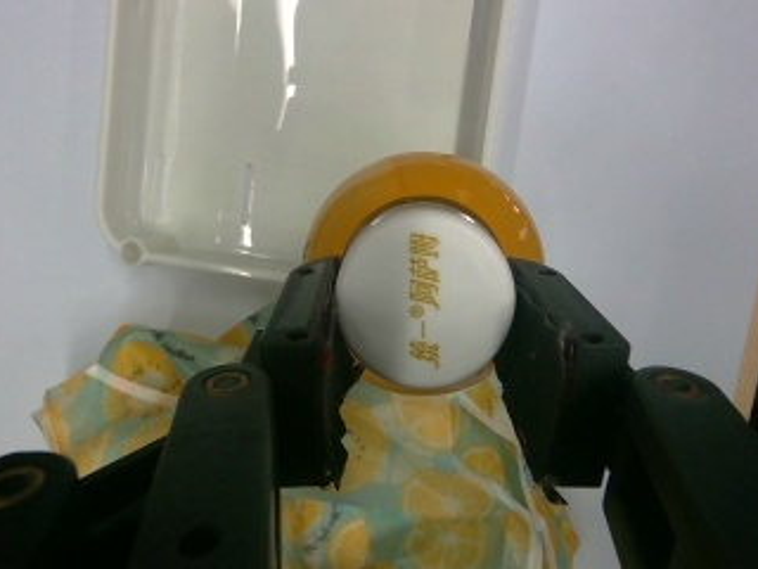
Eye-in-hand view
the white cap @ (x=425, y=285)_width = 3.2 centimetres
